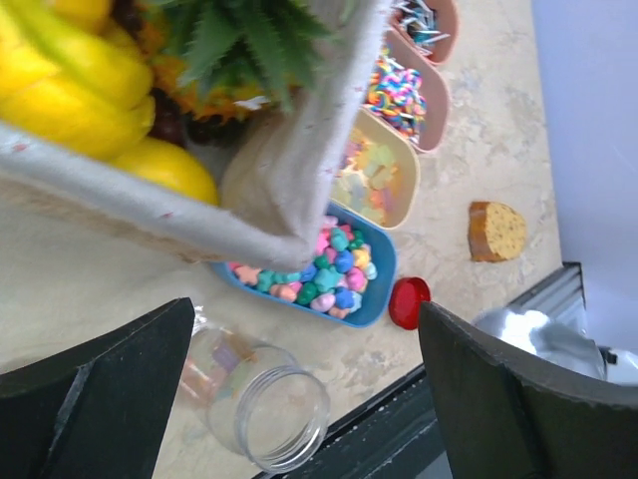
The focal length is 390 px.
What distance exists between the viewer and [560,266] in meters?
0.732

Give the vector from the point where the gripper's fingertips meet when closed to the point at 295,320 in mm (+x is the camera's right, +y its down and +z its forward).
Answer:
(-22, 53, 239)

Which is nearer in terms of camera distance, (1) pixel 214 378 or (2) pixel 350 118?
(2) pixel 350 118

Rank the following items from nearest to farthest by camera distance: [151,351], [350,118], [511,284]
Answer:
[151,351] < [350,118] < [511,284]

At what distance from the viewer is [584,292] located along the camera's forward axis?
0.765 m

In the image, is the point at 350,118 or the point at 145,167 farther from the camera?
the point at 145,167

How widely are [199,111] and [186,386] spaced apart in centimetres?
22.5

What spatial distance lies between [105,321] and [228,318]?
9.8 cm

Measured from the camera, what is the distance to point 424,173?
49.8cm

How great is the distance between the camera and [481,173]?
573mm

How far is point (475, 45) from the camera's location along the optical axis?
56.2cm

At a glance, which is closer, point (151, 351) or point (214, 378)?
point (151, 351)

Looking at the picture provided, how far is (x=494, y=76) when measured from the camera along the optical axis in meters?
0.593

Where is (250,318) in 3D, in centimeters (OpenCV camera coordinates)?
(-6.9, 7.0, 35.9)

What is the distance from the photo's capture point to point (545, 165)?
0.691 m

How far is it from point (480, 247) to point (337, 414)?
0.302 meters

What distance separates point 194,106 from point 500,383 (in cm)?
21.6

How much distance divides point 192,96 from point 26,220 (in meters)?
0.153

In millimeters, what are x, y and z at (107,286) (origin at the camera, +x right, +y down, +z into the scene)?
(-164, 33, 290)

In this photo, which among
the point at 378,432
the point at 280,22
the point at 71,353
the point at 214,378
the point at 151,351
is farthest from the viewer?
the point at 378,432

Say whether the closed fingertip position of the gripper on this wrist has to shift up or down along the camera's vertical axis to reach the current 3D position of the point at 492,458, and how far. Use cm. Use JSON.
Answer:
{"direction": "down", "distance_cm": 2.3}

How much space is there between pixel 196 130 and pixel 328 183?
0.560ft

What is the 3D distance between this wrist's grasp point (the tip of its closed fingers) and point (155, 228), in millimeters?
65

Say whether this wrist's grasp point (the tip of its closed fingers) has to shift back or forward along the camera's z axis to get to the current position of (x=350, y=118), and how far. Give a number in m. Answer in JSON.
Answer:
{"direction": "forward", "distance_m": 0.045}

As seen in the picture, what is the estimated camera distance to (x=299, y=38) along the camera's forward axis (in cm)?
14.6

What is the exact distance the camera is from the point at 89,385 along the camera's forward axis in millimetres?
80

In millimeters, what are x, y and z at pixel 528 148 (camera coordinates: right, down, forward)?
(345, -160, 654)
